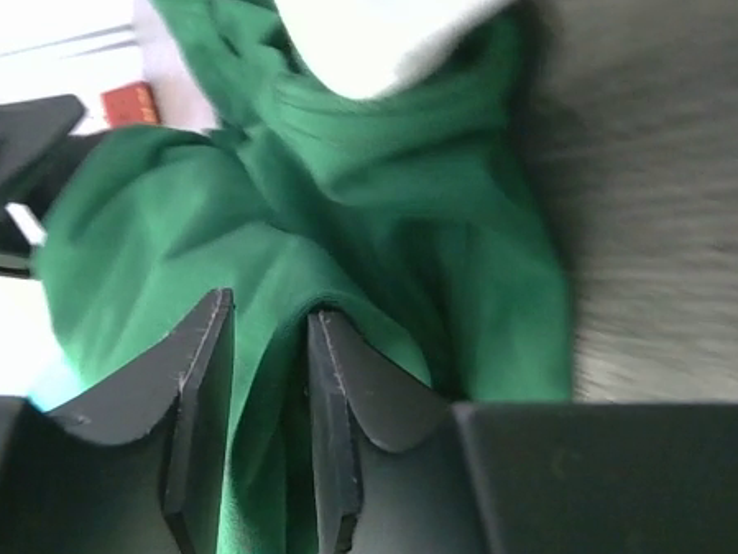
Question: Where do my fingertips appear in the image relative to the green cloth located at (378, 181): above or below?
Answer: below

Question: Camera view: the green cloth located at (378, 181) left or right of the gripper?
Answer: right

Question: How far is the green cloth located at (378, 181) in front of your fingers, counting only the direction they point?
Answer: approx. 1.9 cm

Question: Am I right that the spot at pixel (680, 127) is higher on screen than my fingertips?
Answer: yes

